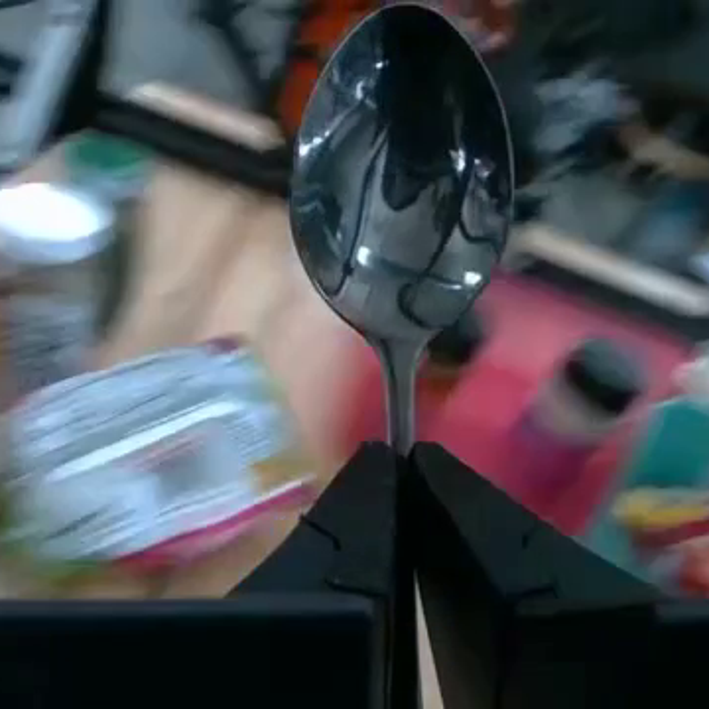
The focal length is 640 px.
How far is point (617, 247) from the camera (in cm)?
254.4
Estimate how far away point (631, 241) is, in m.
2.511
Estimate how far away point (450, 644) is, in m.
0.077
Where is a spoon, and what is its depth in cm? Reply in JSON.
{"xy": [400, 190], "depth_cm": 10.8}
